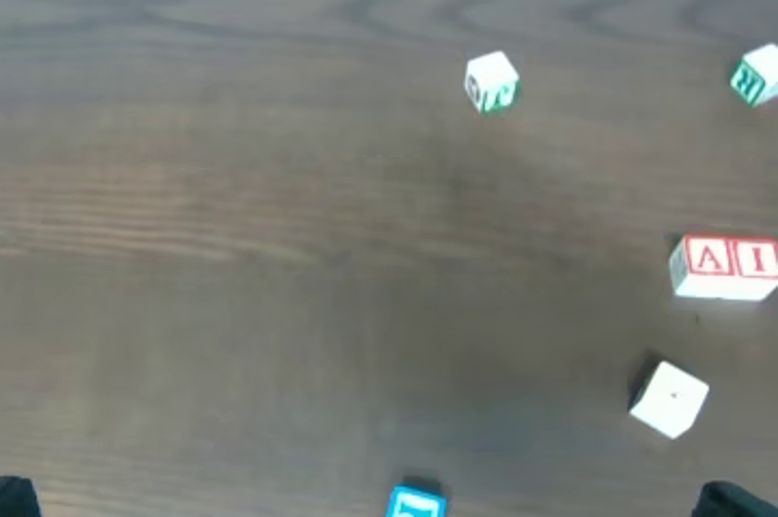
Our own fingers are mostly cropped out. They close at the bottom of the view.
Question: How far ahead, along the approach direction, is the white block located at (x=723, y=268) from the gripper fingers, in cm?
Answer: 33.3

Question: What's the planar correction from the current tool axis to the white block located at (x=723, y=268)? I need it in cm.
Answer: 23.6 right, 12.6 down

